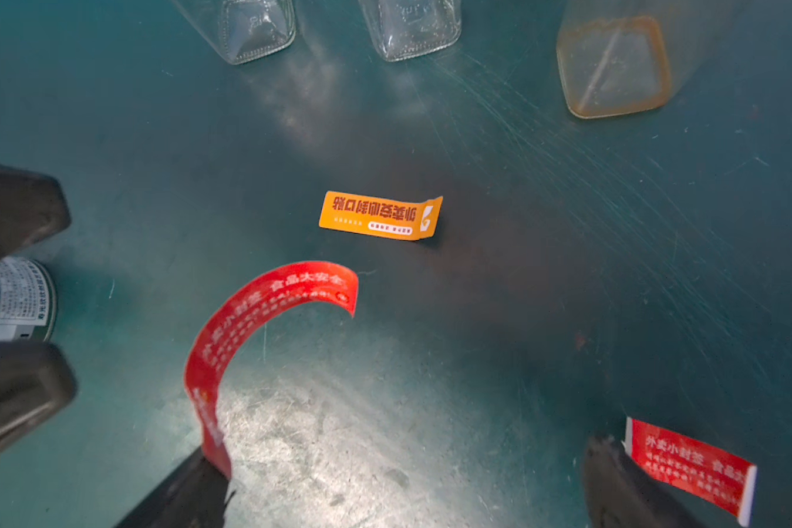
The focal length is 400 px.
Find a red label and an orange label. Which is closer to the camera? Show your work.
Red label: at (675, 458), depth: about 17.5 cm
Orange label: at (350, 213), depth: about 23.4 cm
Compare the depths: 17.5 < 23.4
Closer to the camera: red label
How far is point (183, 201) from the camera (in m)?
0.258
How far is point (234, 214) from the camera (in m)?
0.249
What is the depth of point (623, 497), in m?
0.079
